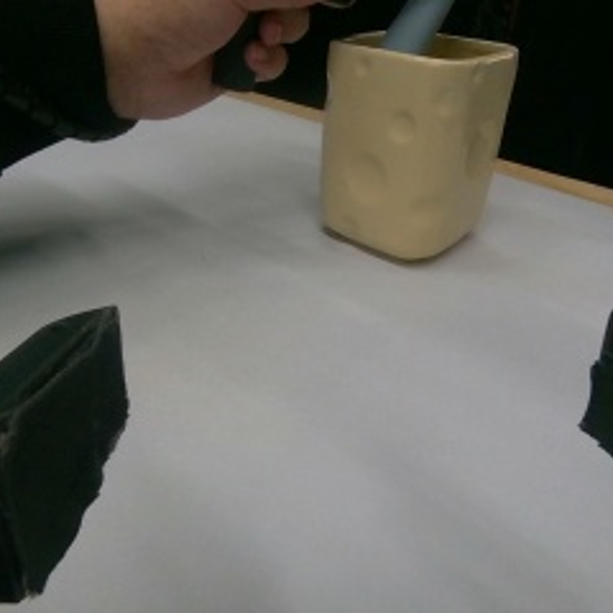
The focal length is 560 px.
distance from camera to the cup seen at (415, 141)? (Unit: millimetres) Roughly 279 millimetres from the viewpoint.
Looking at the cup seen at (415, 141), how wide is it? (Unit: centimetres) 9.4 centimetres, roughly.
